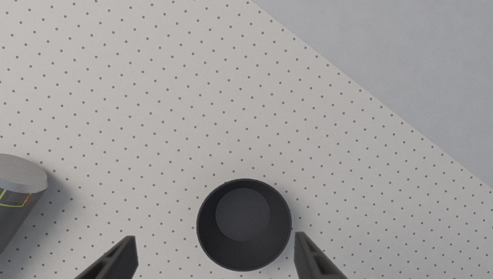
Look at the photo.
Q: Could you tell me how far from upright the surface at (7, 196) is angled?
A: 52 deg
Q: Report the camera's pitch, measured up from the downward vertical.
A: 6 deg
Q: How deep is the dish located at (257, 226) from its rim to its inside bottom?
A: 1.1 in
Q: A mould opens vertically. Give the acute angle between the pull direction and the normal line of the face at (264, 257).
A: 70 deg
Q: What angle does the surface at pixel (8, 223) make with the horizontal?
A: 64 deg
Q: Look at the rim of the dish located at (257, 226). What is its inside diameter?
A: 3.2 in
